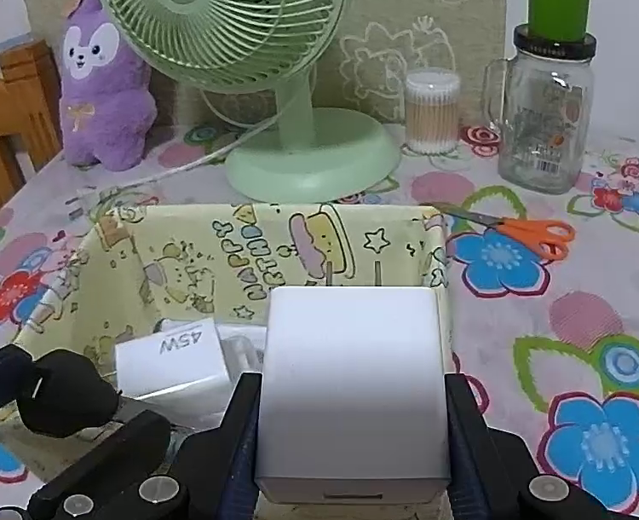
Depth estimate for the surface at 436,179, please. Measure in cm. Approximately 47.5 centimeters
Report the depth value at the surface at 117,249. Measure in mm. Approximately 299 millimeters
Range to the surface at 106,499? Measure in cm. Approximately 11.3 centimeters
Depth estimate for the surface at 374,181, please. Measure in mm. Approximately 476 millimeters
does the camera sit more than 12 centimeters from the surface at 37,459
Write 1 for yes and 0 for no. 1
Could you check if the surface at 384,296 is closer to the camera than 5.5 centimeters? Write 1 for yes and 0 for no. 0
